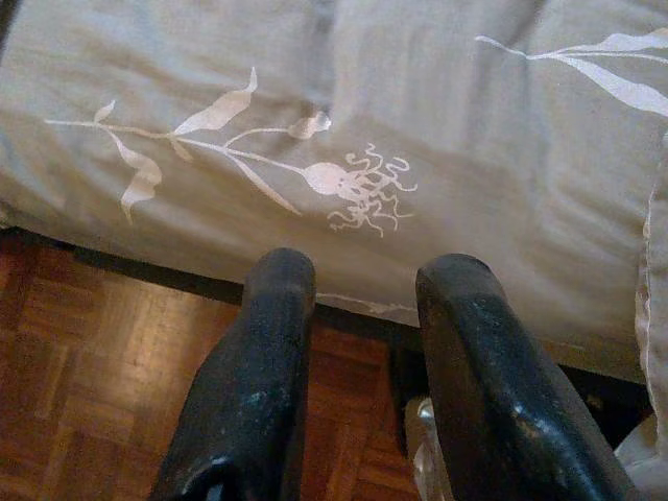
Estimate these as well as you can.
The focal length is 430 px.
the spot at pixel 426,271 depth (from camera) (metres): 0.10
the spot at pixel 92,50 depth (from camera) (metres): 0.28
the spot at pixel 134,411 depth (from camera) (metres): 0.73
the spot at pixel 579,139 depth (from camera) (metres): 0.25
